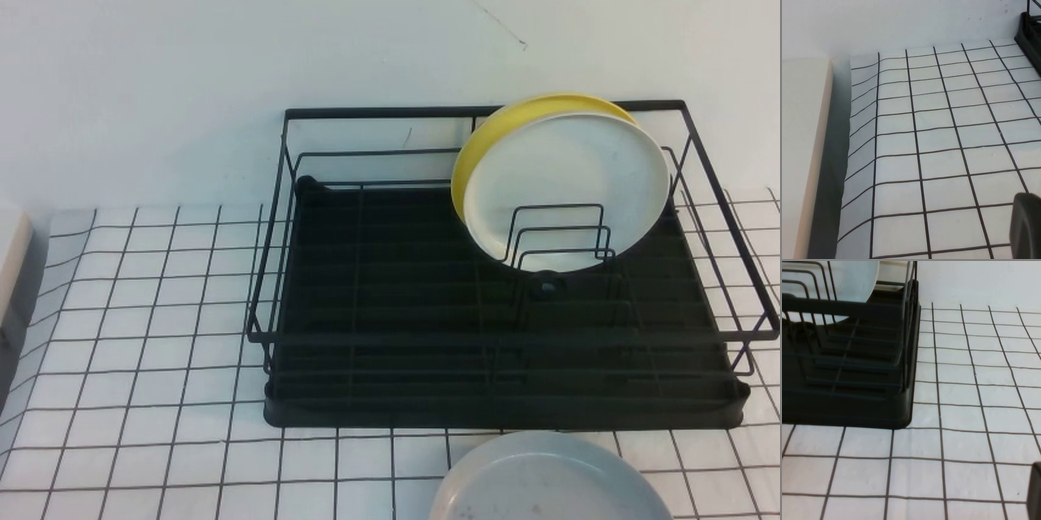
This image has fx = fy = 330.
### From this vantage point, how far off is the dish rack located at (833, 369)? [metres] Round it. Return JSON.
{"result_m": 0.40}

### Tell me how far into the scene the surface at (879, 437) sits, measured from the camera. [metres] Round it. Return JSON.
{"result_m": 0.35}

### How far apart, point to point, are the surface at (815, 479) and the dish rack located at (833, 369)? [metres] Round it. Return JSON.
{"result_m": 0.14}

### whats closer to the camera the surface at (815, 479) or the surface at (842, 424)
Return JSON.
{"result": "surface at (815, 479)"}

